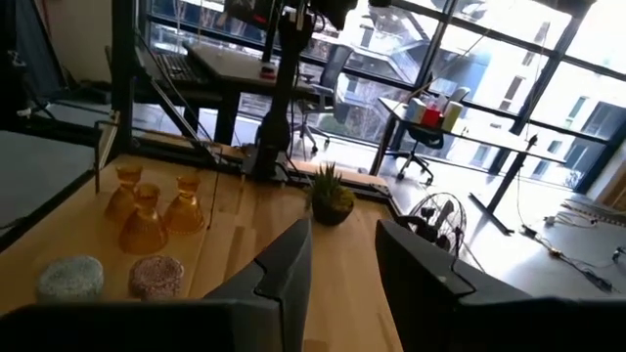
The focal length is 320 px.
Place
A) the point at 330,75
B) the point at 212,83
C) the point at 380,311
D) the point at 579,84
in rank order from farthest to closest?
the point at 579,84 > the point at 330,75 > the point at 212,83 > the point at 380,311

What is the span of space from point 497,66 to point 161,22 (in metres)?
4.021

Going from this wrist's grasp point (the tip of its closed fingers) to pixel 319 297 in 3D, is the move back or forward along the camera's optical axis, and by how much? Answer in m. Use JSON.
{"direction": "forward", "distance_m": 0.438}

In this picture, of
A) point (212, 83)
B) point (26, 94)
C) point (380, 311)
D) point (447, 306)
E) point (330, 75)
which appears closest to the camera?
point (447, 306)

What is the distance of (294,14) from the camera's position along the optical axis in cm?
70.6

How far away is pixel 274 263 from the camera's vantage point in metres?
0.072

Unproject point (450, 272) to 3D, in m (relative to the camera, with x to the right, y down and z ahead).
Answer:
(0.028, 0.021, 0.068)

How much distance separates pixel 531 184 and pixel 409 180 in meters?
2.289

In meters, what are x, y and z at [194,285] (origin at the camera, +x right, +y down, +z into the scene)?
(-0.199, 0.173, 0.500)

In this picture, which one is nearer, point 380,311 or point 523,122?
point 380,311

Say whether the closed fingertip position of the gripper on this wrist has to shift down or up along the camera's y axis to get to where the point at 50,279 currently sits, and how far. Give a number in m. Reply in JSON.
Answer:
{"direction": "down", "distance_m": 0.097}

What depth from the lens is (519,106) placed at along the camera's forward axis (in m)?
4.244

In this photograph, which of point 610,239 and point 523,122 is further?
point 523,122

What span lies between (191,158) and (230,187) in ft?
0.474

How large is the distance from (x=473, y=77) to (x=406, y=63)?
97.4 cm

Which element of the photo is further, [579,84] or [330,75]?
[579,84]

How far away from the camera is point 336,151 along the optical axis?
3.696 m

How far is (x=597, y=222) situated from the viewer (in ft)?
13.144

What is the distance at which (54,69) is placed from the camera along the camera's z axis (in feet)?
9.800

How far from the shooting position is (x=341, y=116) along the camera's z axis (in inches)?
154.49

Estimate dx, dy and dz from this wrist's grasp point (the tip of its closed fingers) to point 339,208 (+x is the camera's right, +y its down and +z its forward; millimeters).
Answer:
(37, 56, 619)

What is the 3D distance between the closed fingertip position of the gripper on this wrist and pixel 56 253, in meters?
0.496

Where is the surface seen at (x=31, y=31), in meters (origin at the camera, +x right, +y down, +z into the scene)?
(-2.373, -1.193, 2.583)

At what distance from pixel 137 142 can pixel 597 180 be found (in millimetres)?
6111

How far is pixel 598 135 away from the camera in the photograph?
450.6 centimetres

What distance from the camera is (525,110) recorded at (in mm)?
4266

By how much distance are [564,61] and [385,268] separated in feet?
17.215
